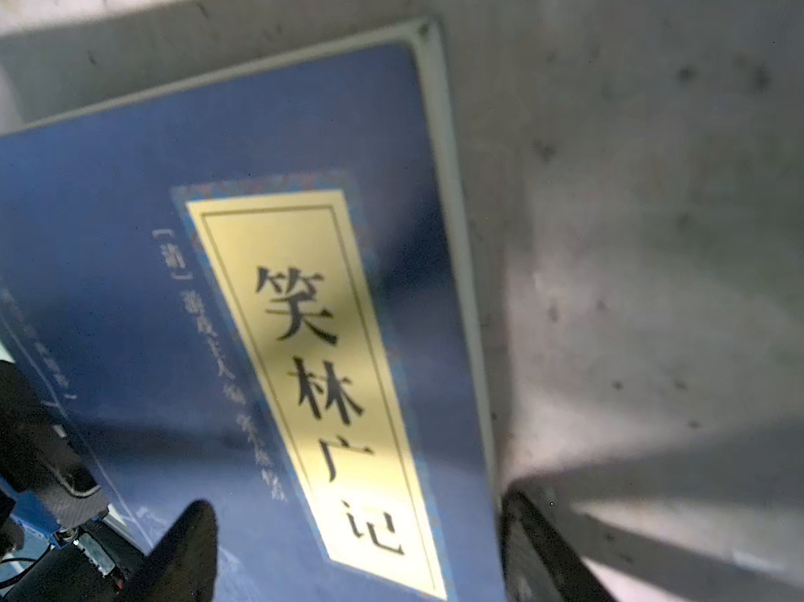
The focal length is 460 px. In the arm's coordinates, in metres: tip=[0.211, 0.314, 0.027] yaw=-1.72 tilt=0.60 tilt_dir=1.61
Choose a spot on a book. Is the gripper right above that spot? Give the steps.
Book: at (206, 252)
Going straight down, the gripper lands at: (352, 511)
Gap right in the picture ≈ -0.030 m
Gap up in the picture ≈ 0.050 m
Picture right, in the arm's axes = (cos(yaw), sin(yaw)) = (cos(-1.72), sin(-1.72)) = (-0.149, -0.989)
Picture up, in the arm's axes = (-sin(yaw), cos(yaw)) = (0.989, -0.149)
Move = gap right * picture right + gap up * picture up = -0.030 * (-0.149, -0.989) + 0.050 * (0.989, -0.149) = (0.054, 0.022) m
Target = tip + move = (0.211, 0.314) + (0.054, 0.022) = (0.265, 0.336) m
Distance to move = sqrt(0.054^2 + 0.022^2) = 0.058 m
Lined up (within 0.02 m)? 0.058 >= 0.02, so no
